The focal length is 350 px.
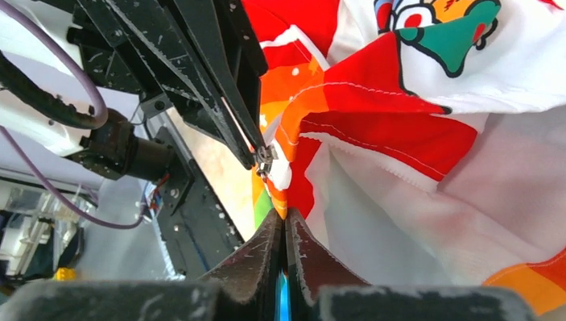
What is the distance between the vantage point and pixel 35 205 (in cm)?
83.5

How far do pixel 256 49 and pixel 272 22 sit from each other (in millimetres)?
233

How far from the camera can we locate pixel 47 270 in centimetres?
131.5

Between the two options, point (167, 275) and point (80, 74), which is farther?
point (167, 275)

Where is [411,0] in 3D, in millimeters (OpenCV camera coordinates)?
(91, -112, 242)

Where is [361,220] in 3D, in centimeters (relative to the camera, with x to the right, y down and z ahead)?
(6.3, 4.8, 27.4)

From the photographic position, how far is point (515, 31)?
18.8 centimetres

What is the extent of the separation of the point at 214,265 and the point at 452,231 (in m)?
0.274

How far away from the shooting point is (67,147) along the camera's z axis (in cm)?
44.9

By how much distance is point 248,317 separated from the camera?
0.141 feet

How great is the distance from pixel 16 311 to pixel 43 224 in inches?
57.73

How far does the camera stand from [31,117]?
0.412 metres

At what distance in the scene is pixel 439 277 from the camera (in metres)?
0.216

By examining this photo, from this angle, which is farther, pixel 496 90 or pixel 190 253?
pixel 190 253

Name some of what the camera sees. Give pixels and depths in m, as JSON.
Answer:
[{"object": "small metal zipper slider", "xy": [265, 157], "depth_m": 0.149}]

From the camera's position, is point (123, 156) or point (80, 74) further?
point (123, 156)

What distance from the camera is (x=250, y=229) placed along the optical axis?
0.378m

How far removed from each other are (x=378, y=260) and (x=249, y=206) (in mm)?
178
